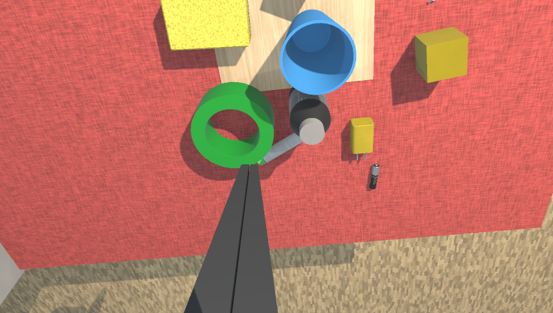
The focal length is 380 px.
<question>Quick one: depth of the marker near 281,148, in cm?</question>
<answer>56.7 centimeters.</answer>
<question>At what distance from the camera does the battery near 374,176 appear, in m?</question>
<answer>0.603 meters.</answer>
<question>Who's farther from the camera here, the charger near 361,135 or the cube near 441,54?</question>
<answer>The charger.</answer>
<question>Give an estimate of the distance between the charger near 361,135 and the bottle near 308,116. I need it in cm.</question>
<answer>12.7 centimeters.</answer>
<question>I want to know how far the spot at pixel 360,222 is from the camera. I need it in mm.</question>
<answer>671 millimeters.</answer>
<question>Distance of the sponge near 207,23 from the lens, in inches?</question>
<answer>17.8 inches.</answer>
